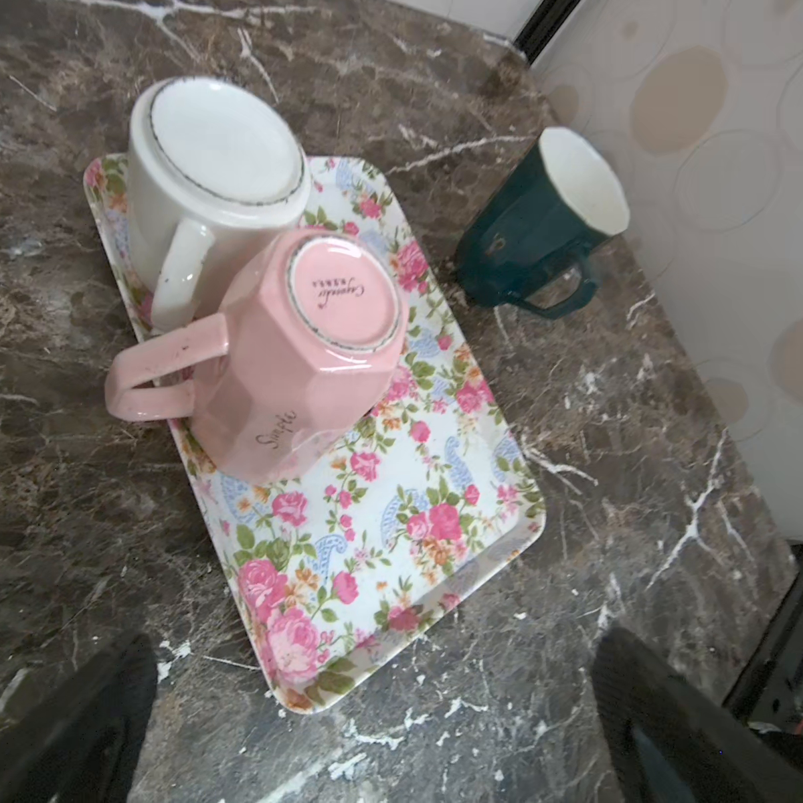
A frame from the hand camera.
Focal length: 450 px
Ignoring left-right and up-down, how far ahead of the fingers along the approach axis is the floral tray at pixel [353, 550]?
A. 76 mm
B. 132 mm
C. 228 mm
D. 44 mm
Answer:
B
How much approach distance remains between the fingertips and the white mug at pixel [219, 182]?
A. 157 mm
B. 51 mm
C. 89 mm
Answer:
A
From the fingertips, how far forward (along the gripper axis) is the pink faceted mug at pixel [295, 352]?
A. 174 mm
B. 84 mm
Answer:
B
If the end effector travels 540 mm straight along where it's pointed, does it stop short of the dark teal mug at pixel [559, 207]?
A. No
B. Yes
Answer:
A
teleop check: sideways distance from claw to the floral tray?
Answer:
Left: 8 mm
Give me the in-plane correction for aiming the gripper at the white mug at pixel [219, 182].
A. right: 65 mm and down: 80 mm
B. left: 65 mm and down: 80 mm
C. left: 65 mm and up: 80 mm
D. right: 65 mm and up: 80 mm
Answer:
C
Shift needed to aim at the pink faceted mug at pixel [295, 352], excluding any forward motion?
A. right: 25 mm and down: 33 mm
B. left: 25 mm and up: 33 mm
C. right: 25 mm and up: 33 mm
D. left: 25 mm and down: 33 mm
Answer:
B
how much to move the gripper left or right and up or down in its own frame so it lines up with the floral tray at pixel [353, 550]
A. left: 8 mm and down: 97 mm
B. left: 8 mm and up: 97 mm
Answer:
A
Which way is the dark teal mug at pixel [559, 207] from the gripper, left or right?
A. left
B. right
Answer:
B
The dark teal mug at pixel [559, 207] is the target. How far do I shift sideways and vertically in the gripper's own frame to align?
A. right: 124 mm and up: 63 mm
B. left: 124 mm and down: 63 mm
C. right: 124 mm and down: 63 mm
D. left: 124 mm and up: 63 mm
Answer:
A
